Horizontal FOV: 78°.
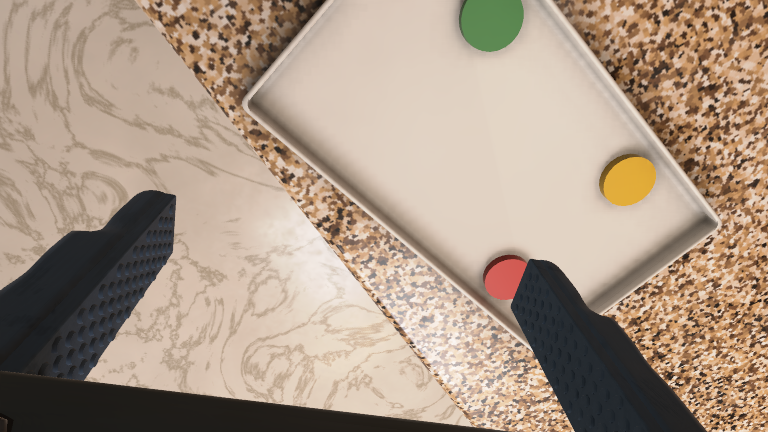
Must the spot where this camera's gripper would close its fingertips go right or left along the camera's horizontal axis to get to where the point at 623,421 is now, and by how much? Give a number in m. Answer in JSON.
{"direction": "right", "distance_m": 0.059}

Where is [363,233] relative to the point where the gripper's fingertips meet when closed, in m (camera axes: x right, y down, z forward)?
(-0.009, 0.003, 0.262)

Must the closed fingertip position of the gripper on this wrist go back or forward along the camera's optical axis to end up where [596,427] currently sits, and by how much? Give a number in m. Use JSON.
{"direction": "back", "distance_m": 0.043}

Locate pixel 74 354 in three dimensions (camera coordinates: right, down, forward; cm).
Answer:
(-5.8, 2.6, 8.9)

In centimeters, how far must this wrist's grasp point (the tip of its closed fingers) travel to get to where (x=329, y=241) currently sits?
26.8

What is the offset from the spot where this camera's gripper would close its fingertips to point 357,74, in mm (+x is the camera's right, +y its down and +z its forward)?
(-11, -116, 198)

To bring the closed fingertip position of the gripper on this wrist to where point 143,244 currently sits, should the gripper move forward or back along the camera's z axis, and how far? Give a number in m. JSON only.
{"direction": "back", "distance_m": 0.033}

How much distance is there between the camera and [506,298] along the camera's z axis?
0.441 meters

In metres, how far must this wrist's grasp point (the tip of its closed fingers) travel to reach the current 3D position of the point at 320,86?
0.230

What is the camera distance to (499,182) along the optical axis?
1.301 feet

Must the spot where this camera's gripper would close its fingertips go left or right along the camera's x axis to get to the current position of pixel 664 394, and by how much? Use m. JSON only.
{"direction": "right", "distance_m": 0.070}

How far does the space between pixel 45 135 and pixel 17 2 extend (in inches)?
12.51

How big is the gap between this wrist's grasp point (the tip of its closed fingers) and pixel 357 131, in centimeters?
23.1

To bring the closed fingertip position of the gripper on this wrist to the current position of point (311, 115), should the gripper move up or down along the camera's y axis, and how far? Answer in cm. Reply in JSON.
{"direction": "up", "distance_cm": 8.8}

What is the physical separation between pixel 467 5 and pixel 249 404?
1.060 feet

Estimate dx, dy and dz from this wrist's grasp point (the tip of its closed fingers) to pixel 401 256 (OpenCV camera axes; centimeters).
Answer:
(2.4, 2.4, 27.5)

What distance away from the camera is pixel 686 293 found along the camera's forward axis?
468 mm

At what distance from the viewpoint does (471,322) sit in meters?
0.466

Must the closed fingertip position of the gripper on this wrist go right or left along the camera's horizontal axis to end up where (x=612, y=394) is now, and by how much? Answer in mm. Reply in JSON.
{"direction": "right", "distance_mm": 59}

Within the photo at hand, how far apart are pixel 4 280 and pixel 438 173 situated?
1.582 m
